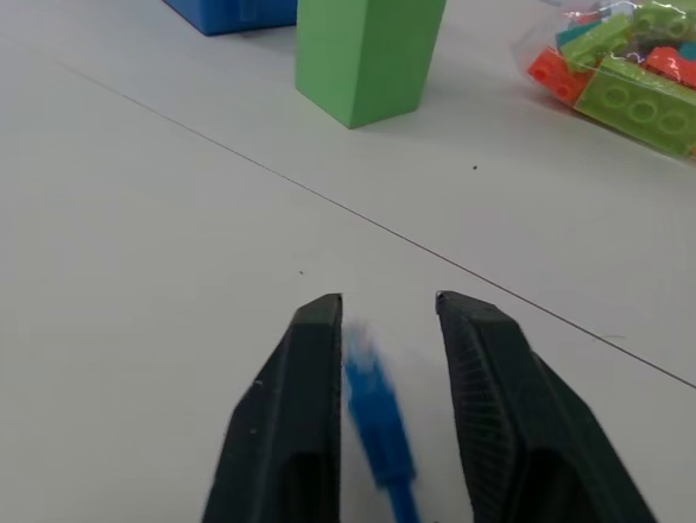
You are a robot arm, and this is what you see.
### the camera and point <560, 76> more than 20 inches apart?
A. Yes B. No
B

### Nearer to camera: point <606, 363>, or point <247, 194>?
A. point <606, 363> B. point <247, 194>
A

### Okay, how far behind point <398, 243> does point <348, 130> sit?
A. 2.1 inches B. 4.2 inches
A

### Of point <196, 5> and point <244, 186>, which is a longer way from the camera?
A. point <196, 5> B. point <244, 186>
A

